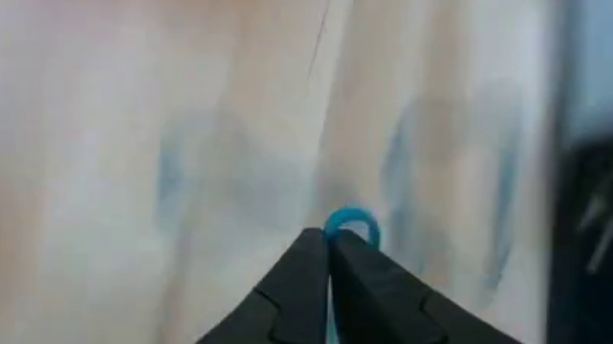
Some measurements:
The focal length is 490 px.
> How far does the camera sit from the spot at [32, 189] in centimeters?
About 14.8 centimeters
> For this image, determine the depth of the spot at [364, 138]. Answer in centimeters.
About 21.5 centimeters
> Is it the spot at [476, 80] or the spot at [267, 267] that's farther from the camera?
The spot at [476, 80]
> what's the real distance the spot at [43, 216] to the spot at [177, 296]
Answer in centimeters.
About 5.0 centimeters
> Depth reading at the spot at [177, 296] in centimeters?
About 16.3 centimeters
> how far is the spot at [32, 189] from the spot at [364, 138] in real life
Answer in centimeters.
About 13.1 centimeters
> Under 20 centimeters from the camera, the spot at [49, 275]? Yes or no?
Yes
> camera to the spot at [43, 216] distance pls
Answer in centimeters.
About 14.8 centimeters
